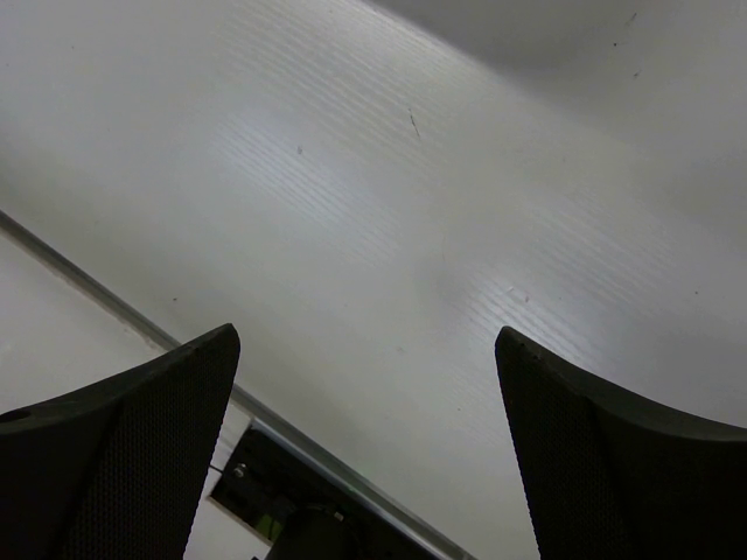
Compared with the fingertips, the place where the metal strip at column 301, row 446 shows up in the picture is lower.
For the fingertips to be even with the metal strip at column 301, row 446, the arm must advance 5.1 cm.
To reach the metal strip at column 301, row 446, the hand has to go left.
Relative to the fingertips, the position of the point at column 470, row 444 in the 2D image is lower.
